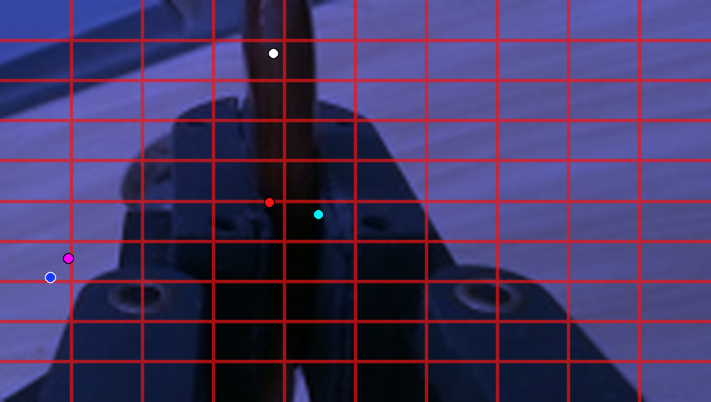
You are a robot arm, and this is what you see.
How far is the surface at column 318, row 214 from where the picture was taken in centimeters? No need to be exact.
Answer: 9 cm
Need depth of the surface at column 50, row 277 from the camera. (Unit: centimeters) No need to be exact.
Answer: 34 cm
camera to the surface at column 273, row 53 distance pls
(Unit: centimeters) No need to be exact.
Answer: 8 cm
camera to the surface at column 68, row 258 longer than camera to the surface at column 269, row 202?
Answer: yep
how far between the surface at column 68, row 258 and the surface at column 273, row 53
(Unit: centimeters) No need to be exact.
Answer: 29 cm
